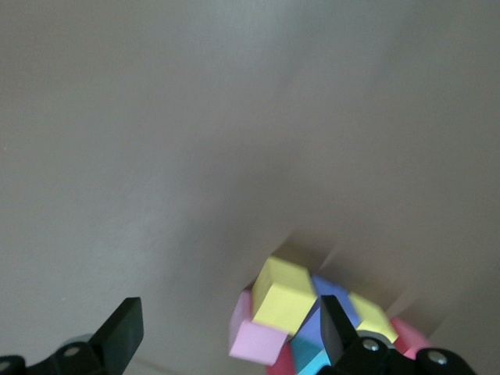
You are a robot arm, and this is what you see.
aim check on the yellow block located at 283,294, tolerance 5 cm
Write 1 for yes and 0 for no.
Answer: 0
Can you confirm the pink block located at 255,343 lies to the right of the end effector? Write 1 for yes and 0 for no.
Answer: 1
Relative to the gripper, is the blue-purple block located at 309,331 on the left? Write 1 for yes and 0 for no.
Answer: 0
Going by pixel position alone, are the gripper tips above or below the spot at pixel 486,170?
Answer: below
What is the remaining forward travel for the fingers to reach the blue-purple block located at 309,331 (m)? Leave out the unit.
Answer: 0.203
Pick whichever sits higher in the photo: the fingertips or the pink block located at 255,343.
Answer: the fingertips
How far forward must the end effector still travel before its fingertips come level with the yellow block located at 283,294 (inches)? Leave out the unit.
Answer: 7.3
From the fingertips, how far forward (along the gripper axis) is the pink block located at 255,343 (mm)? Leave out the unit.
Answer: 204
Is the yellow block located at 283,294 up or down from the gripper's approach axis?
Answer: down
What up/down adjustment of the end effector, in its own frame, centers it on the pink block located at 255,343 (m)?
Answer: down: 0.163
